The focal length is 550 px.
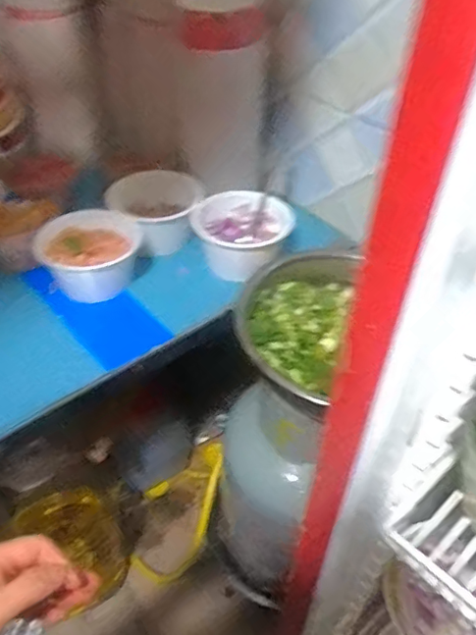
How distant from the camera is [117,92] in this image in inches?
45.36

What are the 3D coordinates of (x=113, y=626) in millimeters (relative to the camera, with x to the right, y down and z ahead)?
(-292, 722, 1303)

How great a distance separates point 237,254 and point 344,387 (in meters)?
0.63

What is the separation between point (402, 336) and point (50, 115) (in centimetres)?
104.1

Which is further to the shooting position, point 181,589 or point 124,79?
point 181,589

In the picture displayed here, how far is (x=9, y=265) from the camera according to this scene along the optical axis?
2.993ft

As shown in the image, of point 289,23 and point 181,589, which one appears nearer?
point 289,23

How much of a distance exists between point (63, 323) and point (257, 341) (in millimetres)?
331

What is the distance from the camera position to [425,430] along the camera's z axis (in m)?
0.42

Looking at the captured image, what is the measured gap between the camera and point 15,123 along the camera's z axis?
3.613 ft

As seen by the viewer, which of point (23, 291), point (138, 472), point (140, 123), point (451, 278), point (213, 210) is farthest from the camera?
point (138, 472)

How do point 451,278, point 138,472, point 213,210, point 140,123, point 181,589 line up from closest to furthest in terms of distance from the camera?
1. point 451,278
2. point 213,210
3. point 140,123
4. point 181,589
5. point 138,472

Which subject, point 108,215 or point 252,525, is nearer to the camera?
point 108,215

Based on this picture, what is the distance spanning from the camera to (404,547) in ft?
1.44

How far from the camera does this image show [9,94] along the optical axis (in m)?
1.06

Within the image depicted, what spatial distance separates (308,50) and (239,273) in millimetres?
426

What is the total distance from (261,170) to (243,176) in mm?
45

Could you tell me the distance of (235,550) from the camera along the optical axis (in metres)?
1.23

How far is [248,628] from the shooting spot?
1.30m

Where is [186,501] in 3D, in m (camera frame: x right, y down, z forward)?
(-0.141, 0.504, 1.530)

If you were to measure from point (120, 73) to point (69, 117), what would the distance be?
143 mm

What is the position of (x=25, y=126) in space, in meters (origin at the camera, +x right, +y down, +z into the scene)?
(-0.440, -0.395, 1.115)

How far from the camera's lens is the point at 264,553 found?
47.69 inches
